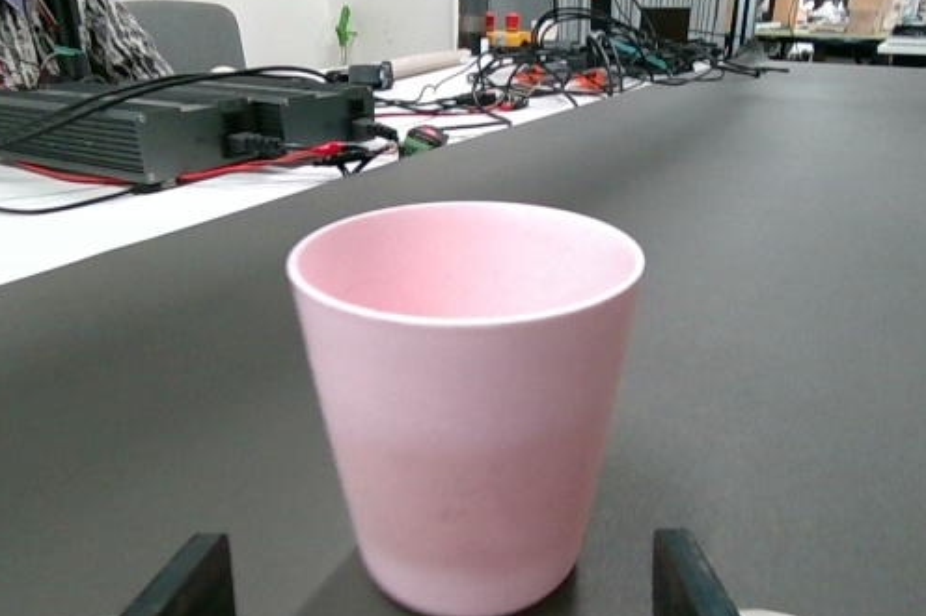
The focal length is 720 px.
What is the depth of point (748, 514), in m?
0.20
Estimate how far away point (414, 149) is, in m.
0.67
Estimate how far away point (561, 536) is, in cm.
16.5
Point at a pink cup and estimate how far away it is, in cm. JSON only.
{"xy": [466, 404], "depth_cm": 13.5}
